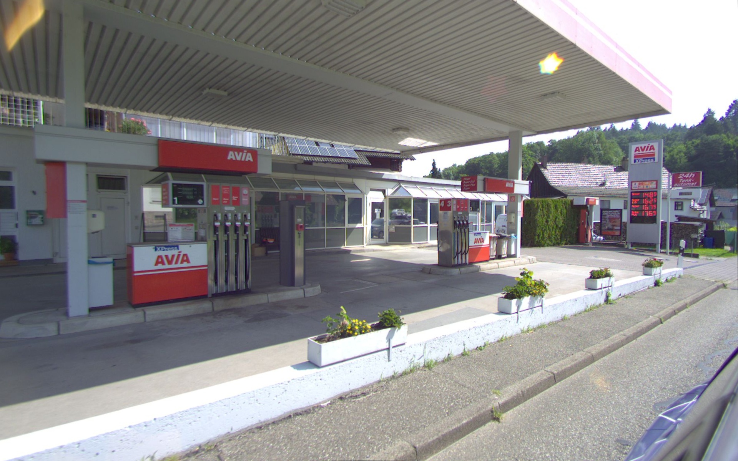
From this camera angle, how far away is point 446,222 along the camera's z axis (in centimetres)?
1111

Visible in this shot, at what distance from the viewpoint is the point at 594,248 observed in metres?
20.1

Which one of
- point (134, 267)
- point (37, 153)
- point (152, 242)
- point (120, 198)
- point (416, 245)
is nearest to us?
point (37, 153)

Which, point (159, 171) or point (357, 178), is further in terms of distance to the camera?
point (357, 178)

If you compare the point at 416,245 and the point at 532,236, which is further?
the point at 532,236

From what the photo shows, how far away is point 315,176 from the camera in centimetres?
1672

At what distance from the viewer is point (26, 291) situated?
309 inches

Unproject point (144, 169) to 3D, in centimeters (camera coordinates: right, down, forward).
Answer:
(-360, -90, 626)

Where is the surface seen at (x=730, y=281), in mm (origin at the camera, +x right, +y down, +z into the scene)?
(10476, 1516, 10918)

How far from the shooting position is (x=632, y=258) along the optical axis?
16746 millimetres

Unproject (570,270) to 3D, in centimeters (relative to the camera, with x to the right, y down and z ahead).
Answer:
(621, 128, 1150)

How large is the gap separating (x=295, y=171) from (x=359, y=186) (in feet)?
11.3

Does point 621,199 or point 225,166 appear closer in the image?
point 225,166

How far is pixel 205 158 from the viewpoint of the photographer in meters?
6.35

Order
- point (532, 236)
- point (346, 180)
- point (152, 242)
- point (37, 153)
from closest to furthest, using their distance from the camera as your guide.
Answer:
1. point (37, 153)
2. point (152, 242)
3. point (346, 180)
4. point (532, 236)

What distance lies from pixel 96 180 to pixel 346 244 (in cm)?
949

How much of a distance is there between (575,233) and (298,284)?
20.5 m

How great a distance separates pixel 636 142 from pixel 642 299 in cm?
1970

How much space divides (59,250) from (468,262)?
1216 cm

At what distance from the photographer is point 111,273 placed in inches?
233

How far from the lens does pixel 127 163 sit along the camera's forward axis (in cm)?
575

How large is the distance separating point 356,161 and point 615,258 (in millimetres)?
19929

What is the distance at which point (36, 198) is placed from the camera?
1095 centimetres
